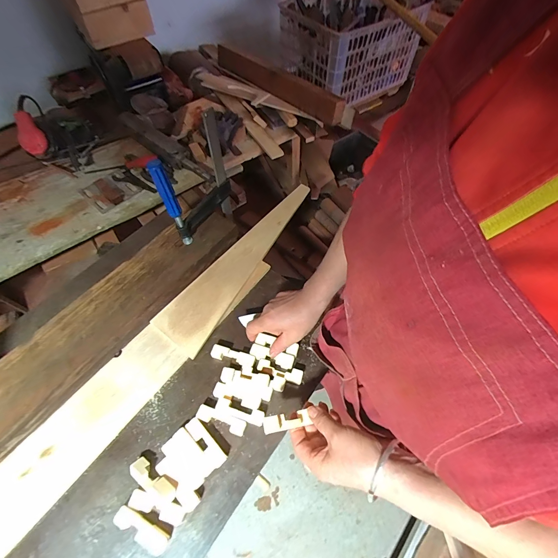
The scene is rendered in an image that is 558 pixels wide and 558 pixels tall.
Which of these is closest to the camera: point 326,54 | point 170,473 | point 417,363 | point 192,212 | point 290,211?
point 417,363

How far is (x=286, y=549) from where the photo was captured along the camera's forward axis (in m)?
0.987

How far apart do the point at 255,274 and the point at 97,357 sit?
0.317 m

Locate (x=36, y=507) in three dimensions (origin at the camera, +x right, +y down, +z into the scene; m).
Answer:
(-0.340, 0.320, 0.426)

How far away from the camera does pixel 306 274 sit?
1.565 metres

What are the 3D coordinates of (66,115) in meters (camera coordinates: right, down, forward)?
(-0.681, -0.524, 0.975)

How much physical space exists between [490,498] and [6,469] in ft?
1.998

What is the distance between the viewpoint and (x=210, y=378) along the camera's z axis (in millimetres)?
526

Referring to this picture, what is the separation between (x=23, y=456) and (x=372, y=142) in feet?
6.731

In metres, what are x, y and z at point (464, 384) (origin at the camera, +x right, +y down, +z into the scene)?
(0.106, 0.060, 0.174)

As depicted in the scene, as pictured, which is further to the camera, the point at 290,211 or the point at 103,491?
the point at 290,211

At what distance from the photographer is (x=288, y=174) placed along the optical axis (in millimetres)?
1568

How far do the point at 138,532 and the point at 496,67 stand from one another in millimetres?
616

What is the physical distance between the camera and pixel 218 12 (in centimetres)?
140.8

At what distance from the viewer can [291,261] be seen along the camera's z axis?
5.120ft

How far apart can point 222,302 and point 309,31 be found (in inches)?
44.46

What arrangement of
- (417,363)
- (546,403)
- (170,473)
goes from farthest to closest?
1. (170,473)
2. (417,363)
3. (546,403)

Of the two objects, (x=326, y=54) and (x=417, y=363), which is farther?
(x=326, y=54)

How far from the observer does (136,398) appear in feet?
1.649

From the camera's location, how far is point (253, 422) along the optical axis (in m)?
0.477

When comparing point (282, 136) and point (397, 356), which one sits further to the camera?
point (282, 136)

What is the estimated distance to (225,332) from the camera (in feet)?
1.876

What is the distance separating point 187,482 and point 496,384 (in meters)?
0.431
